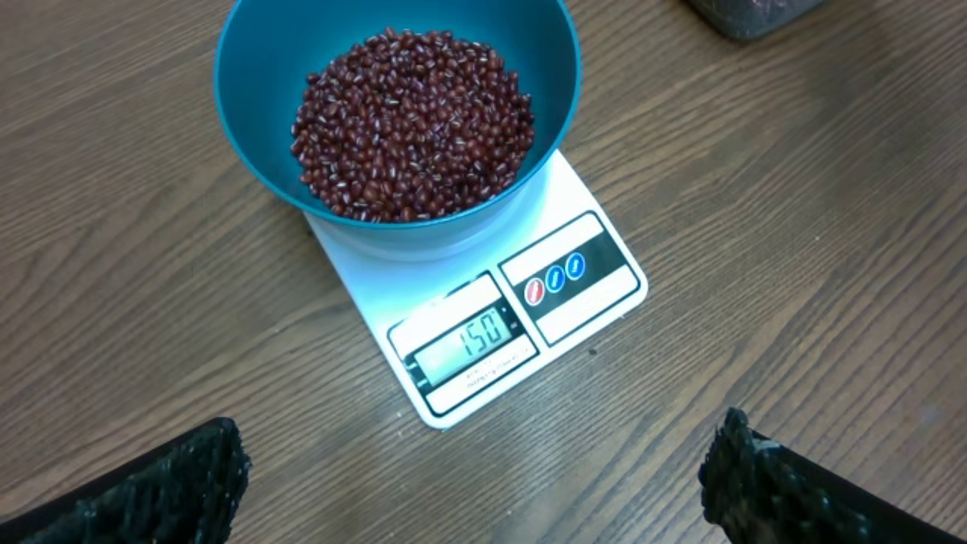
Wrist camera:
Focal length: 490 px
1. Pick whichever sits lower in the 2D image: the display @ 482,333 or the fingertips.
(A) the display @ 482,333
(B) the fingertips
B
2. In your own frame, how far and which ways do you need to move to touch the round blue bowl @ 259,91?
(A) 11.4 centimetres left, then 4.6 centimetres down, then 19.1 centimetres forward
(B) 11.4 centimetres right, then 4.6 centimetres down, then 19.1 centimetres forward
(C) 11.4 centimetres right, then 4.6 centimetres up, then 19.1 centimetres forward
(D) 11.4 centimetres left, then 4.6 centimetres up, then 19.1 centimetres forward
D
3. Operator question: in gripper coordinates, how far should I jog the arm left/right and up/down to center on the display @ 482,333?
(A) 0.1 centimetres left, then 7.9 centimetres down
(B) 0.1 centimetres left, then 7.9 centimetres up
A
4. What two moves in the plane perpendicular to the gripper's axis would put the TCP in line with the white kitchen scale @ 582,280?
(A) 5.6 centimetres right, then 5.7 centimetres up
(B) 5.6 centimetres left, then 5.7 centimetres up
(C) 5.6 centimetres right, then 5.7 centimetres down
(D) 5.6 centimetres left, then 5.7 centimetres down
C
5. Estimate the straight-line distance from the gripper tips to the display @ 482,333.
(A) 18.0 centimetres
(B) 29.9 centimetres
A
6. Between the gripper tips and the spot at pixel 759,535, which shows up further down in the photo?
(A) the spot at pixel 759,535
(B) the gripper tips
A
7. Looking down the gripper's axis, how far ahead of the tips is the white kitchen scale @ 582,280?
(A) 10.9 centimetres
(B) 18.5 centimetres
B
